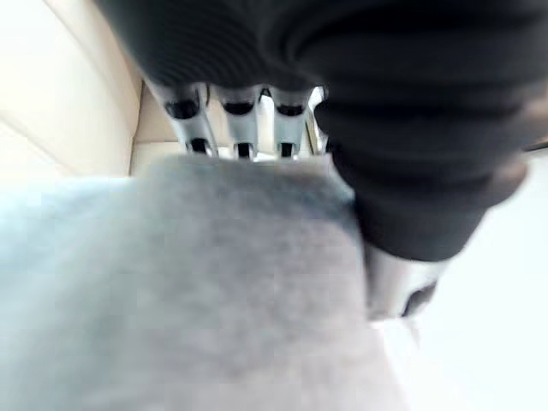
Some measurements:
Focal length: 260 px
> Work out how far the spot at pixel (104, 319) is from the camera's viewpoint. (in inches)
2.5 in.
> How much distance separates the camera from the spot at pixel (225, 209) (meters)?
0.084 m.
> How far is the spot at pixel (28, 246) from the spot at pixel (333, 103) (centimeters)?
10.5 cm.
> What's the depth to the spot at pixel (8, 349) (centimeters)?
6.0 cm.
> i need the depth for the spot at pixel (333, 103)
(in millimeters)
60 mm.
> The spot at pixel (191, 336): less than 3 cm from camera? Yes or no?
No.
